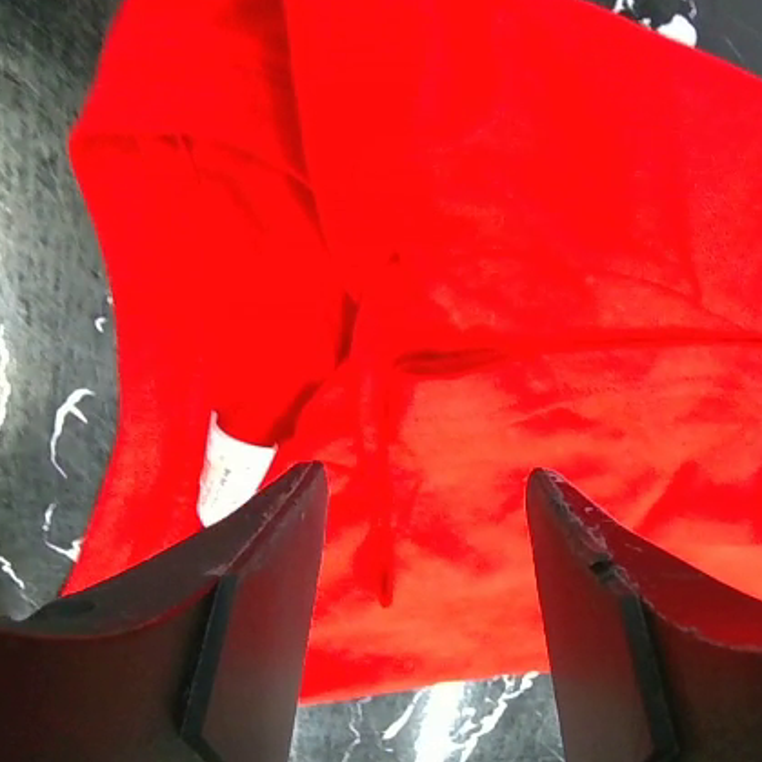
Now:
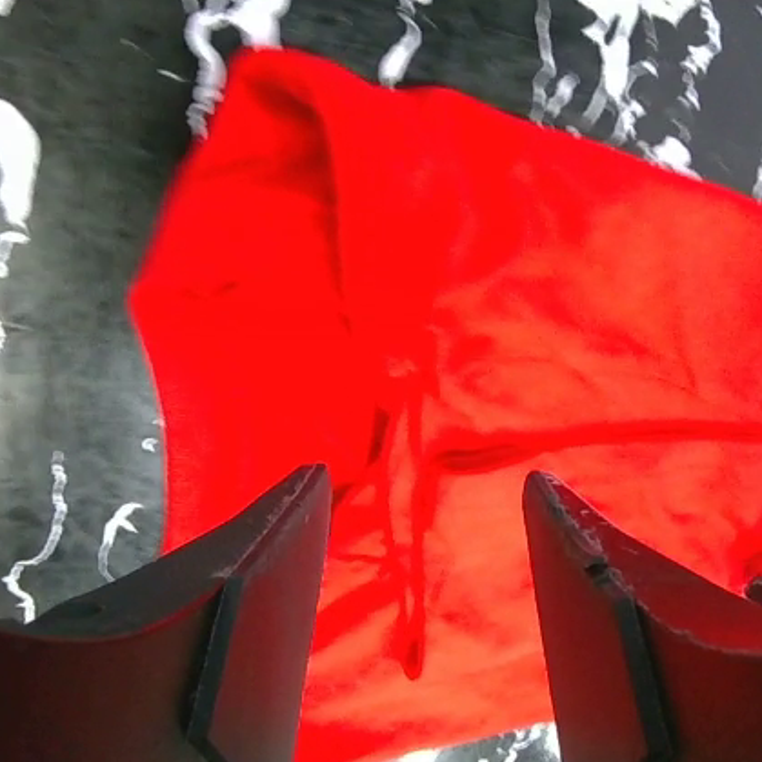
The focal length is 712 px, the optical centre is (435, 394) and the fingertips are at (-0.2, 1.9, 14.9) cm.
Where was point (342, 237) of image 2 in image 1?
[300, 100]
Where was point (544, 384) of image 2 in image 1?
[528, 280]
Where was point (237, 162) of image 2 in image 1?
out of view
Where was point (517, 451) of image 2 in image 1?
[497, 356]
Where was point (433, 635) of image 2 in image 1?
[404, 558]
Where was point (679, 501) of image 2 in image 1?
[682, 427]
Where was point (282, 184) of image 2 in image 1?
[234, 26]
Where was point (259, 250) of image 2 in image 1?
[210, 103]
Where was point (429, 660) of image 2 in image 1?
[401, 586]
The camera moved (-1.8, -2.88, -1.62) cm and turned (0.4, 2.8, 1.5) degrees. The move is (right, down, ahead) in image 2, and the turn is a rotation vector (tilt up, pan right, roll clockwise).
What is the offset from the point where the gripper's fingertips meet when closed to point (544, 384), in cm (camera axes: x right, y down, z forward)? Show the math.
Same point in image 1: (528, 280)
Lens distortion: small
With the camera's turn undone = (528, 280) rotated by (-0.4, -2.8, -1.5) degrees = (490, 284)
Shift in y = 284 − 384 = -100 px
Pixels from centre = 284 − 394 = -110 px
Depth = (focal length × move down − pixels from centre × move ahead) ÷ shift = (712 × (-2.88) − (-110) × (-1.62)) ÷ (-100) = (-2050.56 − 178.2) ÷ (-100) = -2228.76 ÷ (-100) = 22.3 cm
Right of the camera = (x − centre x) × depth ÷ focal length = (544 − 435) × 22.3 ÷ 712 = 3.4 cm
Down from the camera = (y − centre y) × depth ÷ focal length = (384 − 394) × 22.3 ÷ 712 = -0.3 cm
From the fingertips = (right, down, depth) − fingertips = (3.4, -0.3, 22.3) − (-0.2, 1.9, 14.9) = (3.6, -2.2, 7.4) cm
Would closing now pinch that exact spot? no
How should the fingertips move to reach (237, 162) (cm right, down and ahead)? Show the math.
Same point in image 1: out of view, so can't triangulate
Estimated depth ≈ 16.6 cm
Right of the camera = (x − centre x) × depth ÷ focal length = (237 − 435) × 16.6 ÷ 712 = -4.6 cm
Down from the camera = (y − centre y) × depth ÷ focal length = (162 − 394) × 16.6 ÷ 712 = -5.4 cm
From the fingertips = (right, down, depth) − fingertips = (-4.6, -5.4, 16.6) − (-0.2, 1.9, 14.9) = (-4.4, -7.3, 1.7) cm
Would closing now pinch that exact spot? no
